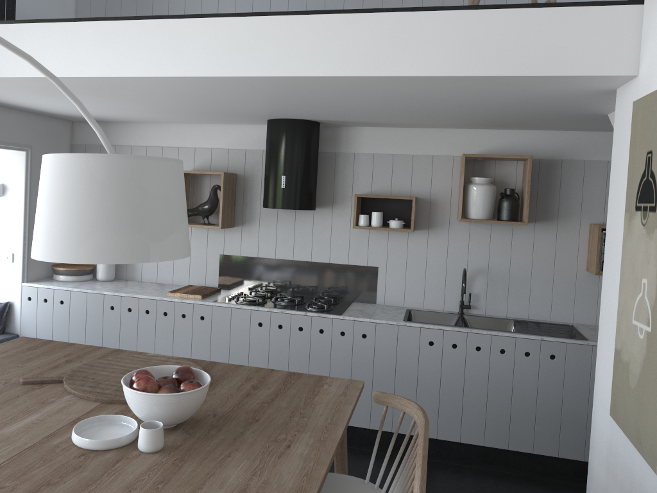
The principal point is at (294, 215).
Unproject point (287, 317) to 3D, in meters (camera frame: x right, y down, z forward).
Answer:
(-0.06, 0.73, 4.10)

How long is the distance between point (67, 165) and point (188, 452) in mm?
992

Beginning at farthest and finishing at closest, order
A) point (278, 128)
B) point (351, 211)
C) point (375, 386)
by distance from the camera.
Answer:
point (351, 211), point (278, 128), point (375, 386)

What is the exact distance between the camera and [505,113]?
346cm

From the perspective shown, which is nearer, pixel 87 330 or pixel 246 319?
pixel 246 319

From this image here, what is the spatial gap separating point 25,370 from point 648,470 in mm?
2508

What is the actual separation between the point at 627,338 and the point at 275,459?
52.8 inches

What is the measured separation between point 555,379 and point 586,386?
0.60 ft

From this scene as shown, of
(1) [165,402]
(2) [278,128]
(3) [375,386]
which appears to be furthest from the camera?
(2) [278,128]

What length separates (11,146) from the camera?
4.45 metres

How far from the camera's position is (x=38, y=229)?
1.54 m

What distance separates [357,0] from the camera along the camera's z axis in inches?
105

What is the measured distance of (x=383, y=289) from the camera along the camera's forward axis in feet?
14.7

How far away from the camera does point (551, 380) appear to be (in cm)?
367

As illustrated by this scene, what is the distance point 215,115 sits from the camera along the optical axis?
427cm

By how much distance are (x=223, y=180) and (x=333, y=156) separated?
90 cm

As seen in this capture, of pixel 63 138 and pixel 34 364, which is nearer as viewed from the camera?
pixel 34 364

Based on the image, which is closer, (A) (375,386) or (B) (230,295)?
(A) (375,386)

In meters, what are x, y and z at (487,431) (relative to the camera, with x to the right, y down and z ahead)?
(1.28, 1.43, 3.77)

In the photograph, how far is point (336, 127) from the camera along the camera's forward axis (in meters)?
4.56

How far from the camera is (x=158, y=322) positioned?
14.3ft

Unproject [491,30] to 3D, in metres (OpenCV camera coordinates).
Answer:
(0.84, -0.80, 2.45)

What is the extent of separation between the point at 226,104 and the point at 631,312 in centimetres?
258
